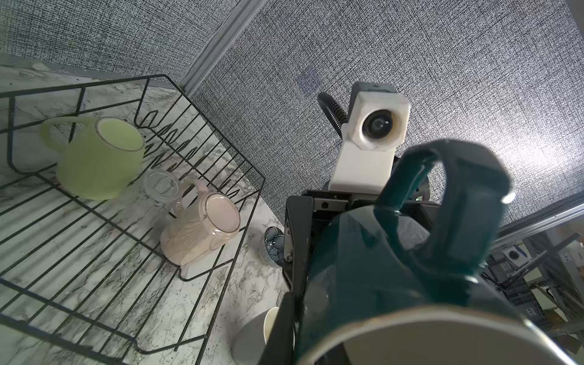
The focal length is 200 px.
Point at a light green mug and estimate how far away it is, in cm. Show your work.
Position in the image: (100, 161)
Endpoints: (89, 199), (93, 117)
Size in pixels = sqrt((93 - 89)^2 + (199 - 117)^2) = 82 px
Actual size ≈ 11.4 cm
Depth = focal length * actual size / size in pixels = 200 * 11.4 / 82 = 27.8 cm
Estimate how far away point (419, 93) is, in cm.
61.2
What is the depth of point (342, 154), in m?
0.159
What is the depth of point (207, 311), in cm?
38.8
